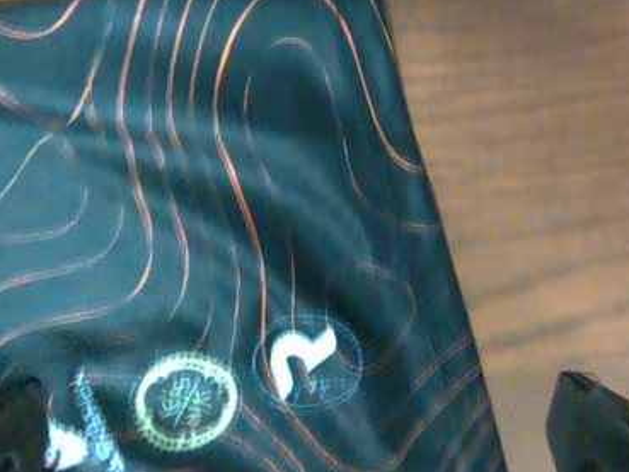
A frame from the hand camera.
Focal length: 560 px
1. How far left or right of the fingertips is the black fabric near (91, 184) in cm?
My estimate is 7.6 centimeters to the left.
2. Tell me the along-axis distance from the gripper's tips to the black fabric. Measure in cm.
12.1 centimeters or so.
